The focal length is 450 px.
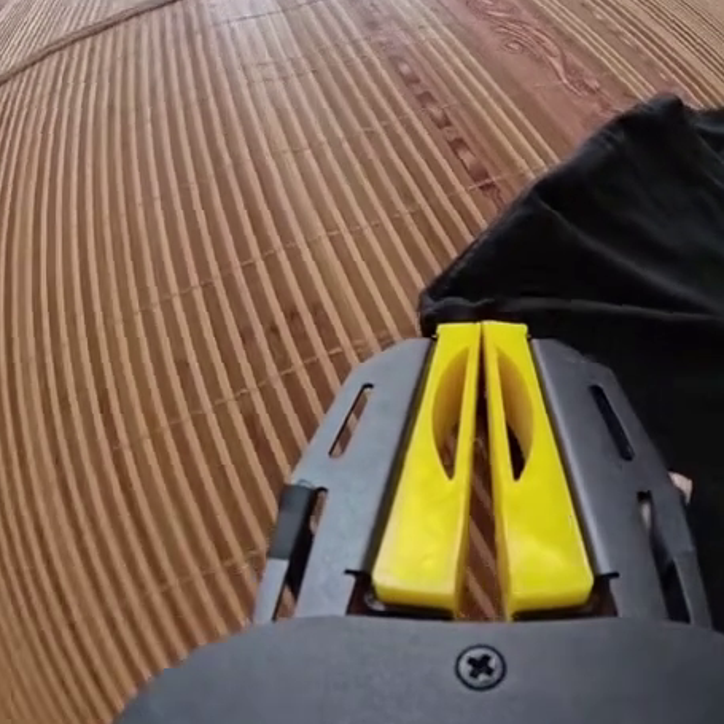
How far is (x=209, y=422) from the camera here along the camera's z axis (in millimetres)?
218

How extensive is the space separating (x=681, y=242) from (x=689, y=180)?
0.062 meters

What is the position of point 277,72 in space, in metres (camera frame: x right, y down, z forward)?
(-0.077, -0.219, 0.305)

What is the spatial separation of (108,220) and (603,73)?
1.288 ft

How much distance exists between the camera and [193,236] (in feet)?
0.840

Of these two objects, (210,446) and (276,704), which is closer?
(276,704)

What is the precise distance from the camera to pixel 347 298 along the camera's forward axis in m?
0.232

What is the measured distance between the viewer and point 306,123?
280 mm

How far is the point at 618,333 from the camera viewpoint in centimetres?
19.9

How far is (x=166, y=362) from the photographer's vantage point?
0.231 m

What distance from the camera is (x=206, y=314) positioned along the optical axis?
0.238 meters

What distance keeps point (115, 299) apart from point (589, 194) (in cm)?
28.9

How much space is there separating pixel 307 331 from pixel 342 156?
120 mm

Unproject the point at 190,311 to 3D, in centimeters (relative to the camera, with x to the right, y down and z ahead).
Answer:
(-9.4, -2.6, 23.9)

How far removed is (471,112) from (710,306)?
20.6cm

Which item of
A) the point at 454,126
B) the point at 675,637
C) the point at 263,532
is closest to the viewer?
the point at 675,637

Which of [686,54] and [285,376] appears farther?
[686,54]

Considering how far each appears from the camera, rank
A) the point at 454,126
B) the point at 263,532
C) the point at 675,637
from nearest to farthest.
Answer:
the point at 675,637
the point at 263,532
the point at 454,126

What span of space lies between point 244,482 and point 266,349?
0.066 metres

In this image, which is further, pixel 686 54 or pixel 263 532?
pixel 686 54

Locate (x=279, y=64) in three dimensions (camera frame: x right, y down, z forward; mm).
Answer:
(-78, -229, 309)

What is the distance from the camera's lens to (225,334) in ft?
0.761

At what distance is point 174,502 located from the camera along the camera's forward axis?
0.207 metres
